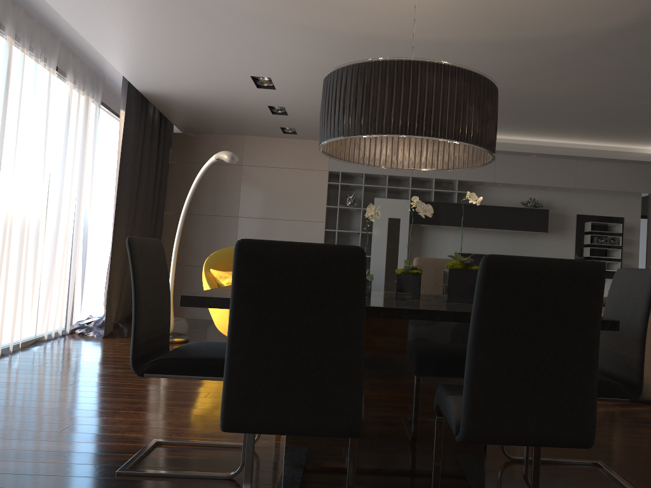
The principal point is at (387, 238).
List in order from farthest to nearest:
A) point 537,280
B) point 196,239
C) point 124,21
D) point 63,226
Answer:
point 196,239
point 63,226
point 124,21
point 537,280

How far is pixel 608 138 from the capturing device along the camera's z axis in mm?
7253

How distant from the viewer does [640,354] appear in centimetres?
237

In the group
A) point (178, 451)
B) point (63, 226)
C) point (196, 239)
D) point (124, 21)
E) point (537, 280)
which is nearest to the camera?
point (537, 280)

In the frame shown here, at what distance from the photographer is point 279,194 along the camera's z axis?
7.52m

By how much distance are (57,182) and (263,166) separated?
111 inches

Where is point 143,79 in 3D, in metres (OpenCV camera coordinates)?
(-2.30, -1.50, 5.30)

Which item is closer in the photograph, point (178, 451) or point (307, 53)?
point (178, 451)

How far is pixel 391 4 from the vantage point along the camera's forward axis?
135 inches

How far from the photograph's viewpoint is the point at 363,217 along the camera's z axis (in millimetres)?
7926

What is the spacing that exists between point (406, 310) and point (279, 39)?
9.27 feet

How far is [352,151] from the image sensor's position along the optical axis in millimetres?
2573

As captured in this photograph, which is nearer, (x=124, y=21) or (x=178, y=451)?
(x=178, y=451)

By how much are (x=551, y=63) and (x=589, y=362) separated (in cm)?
316

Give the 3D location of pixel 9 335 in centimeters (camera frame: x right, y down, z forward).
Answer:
(-299, 77, 442)

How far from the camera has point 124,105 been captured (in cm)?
564

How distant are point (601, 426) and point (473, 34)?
2663 millimetres

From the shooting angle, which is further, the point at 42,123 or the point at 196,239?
the point at 196,239

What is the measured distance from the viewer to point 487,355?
5.35 feet

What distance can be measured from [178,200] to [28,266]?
299 centimetres

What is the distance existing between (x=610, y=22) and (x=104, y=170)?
5.58 metres

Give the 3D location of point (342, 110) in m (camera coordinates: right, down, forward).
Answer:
(-0.18, -0.52, 2.27)

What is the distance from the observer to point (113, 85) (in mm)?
6216
